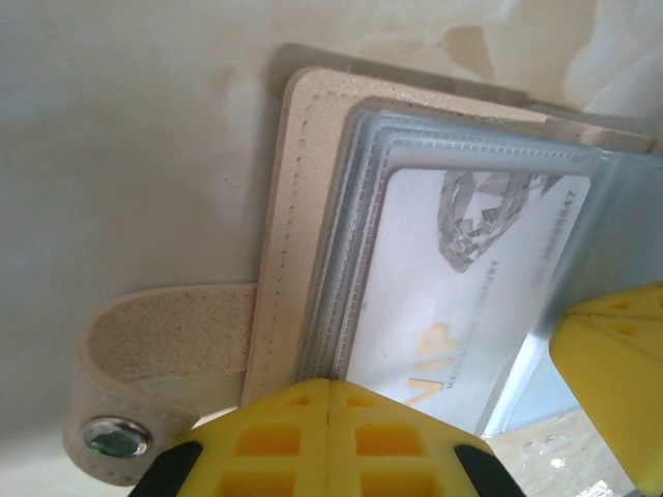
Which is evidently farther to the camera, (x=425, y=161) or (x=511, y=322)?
(x=511, y=322)

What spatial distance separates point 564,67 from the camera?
9.0 cm

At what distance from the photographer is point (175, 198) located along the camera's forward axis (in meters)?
0.068

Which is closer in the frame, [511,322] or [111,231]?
[111,231]

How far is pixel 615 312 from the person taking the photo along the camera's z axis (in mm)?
107

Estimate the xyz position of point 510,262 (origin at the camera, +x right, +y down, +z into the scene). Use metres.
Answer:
(0.045, 0.003, 0.098)

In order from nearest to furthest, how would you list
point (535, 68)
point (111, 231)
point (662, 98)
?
point (111, 231), point (535, 68), point (662, 98)

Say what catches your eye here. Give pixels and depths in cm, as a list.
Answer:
- snap strap (135, 413): 6.3 cm
- card holder (280, 239): 7.5 cm

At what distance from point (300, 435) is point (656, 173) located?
11.5 centimetres

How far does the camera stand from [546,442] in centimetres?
18.0

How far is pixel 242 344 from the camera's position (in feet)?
0.279

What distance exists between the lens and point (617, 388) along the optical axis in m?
0.096

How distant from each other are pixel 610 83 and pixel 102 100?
11.1 centimetres

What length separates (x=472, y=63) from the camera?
0.263 ft

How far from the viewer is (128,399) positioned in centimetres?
6.3

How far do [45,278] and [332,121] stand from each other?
0.176ft

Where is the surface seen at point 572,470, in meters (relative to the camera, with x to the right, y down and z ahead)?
(0.130, 0.115, 0.211)

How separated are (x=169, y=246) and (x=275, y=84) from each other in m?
0.033
